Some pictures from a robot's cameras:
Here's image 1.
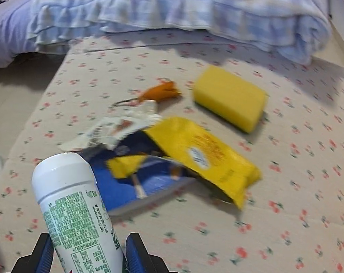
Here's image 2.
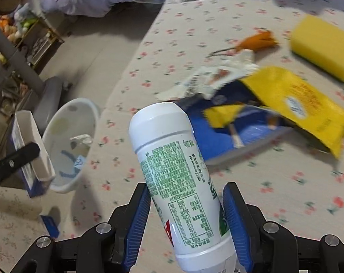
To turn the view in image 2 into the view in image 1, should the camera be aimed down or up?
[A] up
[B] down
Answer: A
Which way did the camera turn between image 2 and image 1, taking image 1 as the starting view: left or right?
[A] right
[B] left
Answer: B
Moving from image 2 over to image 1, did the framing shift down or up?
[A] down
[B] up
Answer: B
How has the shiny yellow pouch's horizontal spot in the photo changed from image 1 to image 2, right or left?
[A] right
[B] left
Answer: A
